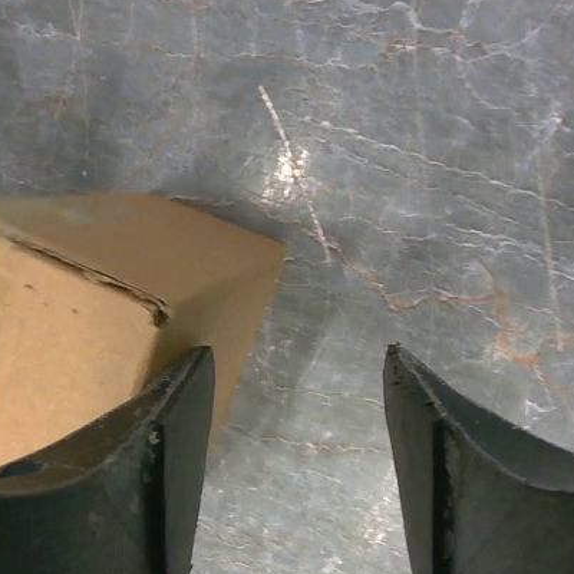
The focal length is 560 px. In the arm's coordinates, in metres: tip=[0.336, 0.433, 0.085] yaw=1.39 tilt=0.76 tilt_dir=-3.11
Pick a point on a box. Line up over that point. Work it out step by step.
Box: pixel (20, 322)
Where the gripper would land: (331, 316)
Offset right in the picture ≈ -0.055 m
Offset up in the picture ≈ 0.015 m
Picture right, in the arm's axes = (cos(yaw), sin(yaw)) = (cos(1.39), sin(1.39)) = (0.180, 0.984)
Picture up, in the arm's axes = (-sin(yaw), cos(yaw)) = (-0.984, 0.180)
Move = offset right × picture right + offset up × picture up = -0.055 × (0.180, 0.984) + 0.015 × (-0.984, 0.180) = (-0.025, -0.051) m
New position = tip + move = (0.336, 0.433) + (-0.025, -0.051) = (0.311, 0.382) m
Length of the move = √((-0.025)² + (-0.051)²) = 0.057 m
Lined up before the move (within 0.02 m)? 0.057 ≥ 0.02, so no
